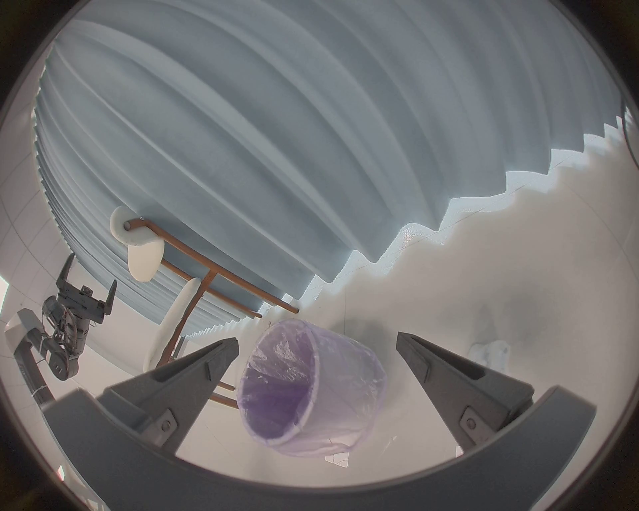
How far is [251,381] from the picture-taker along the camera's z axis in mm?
319

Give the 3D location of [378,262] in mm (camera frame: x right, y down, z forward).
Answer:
(208, 23, 585)

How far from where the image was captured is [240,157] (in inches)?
16.24

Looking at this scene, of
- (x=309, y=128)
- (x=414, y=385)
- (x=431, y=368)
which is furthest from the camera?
(x=309, y=128)

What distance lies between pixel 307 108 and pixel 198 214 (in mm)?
465

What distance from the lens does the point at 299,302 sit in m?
0.768

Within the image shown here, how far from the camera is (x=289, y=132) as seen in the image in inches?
13.18

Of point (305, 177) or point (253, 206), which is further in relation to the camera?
point (253, 206)

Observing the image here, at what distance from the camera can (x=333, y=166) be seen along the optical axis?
39.5 cm

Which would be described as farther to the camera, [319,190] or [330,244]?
[330,244]

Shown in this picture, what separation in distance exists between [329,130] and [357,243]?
311mm

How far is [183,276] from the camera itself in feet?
2.319

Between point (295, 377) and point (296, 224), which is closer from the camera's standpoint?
point (295, 377)

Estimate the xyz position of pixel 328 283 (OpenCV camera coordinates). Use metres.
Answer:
(0.037, 0.117, 0.711)

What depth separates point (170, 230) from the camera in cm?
52.3

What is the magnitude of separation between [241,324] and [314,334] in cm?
103.2

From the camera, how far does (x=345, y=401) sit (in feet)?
0.656

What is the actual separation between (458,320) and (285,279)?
0.603 m

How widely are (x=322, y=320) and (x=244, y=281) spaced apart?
327mm

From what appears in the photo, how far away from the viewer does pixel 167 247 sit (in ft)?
2.111

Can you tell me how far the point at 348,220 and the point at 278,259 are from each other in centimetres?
33.6

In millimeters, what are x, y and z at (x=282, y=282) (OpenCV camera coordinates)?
(-154, 113, 704)

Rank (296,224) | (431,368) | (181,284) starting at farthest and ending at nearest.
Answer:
1. (181,284)
2. (296,224)
3. (431,368)
